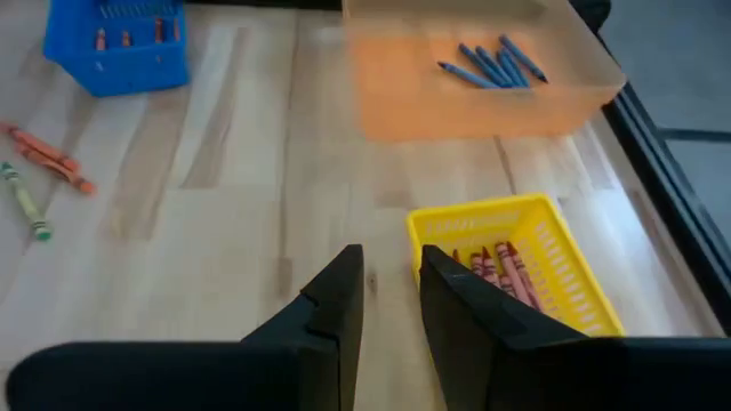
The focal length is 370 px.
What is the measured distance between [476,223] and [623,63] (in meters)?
2.223

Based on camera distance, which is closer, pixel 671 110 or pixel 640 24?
pixel 671 110

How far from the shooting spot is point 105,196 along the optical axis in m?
0.305

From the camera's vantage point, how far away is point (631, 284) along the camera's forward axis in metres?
0.304

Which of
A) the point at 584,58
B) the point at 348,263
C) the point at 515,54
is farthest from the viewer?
the point at 515,54

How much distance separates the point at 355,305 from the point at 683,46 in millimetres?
2836

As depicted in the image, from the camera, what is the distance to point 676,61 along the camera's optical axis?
1.978 m

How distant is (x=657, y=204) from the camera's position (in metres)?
0.348

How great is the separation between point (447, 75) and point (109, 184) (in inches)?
14.08

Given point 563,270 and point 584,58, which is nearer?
point 563,270

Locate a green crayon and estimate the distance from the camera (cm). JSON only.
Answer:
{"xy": [25, 199], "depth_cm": 29.4}

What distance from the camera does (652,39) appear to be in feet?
6.810

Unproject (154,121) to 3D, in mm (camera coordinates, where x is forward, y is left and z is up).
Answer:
(353, 200, 80)

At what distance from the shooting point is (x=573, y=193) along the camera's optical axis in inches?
13.84

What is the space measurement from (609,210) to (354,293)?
35.4 cm

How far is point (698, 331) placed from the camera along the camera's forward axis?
28.7 centimetres

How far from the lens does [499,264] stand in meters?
0.298

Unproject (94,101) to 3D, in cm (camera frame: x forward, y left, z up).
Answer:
(36.1, 26.5, 10.2)
